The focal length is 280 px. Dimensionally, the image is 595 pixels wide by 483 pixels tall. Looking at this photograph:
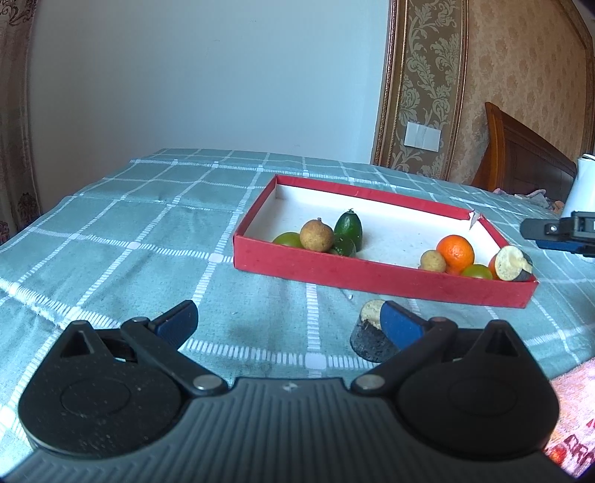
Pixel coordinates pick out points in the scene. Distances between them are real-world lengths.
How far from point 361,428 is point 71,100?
103.8cm

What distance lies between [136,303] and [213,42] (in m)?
0.813

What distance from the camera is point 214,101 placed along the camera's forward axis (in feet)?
2.490

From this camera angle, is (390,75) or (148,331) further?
(390,75)

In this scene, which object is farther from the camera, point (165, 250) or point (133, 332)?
point (165, 250)

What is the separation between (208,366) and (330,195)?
0.289 meters

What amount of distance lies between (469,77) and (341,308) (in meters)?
1.246

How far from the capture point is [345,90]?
80.7 cm

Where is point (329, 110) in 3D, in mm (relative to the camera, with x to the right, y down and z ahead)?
(131, -407, 835)

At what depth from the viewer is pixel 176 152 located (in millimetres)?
630

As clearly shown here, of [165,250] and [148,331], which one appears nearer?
[148,331]

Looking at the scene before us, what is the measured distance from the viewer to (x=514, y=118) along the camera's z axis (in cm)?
99.3

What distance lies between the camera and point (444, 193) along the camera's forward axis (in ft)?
1.871

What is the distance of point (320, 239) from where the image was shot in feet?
0.686

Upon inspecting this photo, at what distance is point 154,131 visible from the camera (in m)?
0.756

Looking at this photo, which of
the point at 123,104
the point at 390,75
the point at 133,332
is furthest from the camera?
the point at 390,75

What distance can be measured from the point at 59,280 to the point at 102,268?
46 millimetres

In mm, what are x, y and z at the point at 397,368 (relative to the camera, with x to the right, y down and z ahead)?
(29, 36, 65)

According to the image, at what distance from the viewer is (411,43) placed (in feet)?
2.355

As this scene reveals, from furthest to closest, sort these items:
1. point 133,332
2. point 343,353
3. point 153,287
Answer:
point 153,287, point 343,353, point 133,332

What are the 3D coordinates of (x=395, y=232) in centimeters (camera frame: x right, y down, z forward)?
(13.3, -0.4, 33.2)

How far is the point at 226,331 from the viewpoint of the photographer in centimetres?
17.5

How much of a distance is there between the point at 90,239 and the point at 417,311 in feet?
1.091
